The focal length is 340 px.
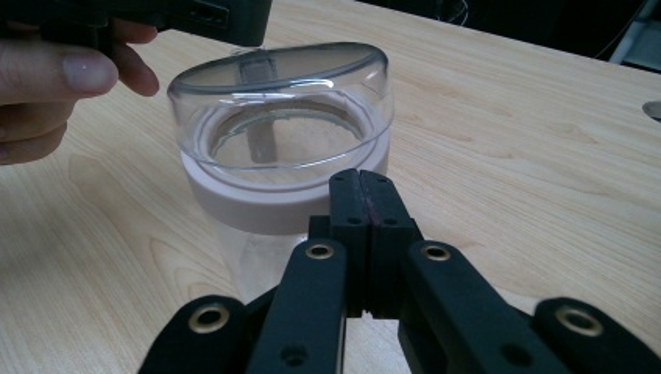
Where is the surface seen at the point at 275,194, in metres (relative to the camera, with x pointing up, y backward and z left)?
(-0.002, -0.106, 0.017)

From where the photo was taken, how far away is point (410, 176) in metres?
0.245

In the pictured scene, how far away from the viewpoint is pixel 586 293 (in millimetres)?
178

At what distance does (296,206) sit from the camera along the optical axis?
0.093 m

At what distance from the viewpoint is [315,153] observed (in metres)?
0.141

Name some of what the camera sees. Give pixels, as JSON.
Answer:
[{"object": "jar", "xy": [284, 147]}]

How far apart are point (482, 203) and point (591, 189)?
0.080 m

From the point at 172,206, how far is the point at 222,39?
0.124m

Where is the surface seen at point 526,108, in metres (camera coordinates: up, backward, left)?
(0.073, -0.308, -0.181)

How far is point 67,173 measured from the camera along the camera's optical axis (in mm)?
254

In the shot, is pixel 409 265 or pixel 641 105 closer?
pixel 409 265

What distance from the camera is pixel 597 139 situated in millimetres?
273

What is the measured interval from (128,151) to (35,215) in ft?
0.248

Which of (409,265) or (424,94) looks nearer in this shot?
(409,265)

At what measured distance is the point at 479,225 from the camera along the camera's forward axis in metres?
0.212

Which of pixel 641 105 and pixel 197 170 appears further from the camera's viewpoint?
pixel 641 105

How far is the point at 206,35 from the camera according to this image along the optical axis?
0.148 meters

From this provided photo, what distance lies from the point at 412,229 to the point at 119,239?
0.198 meters
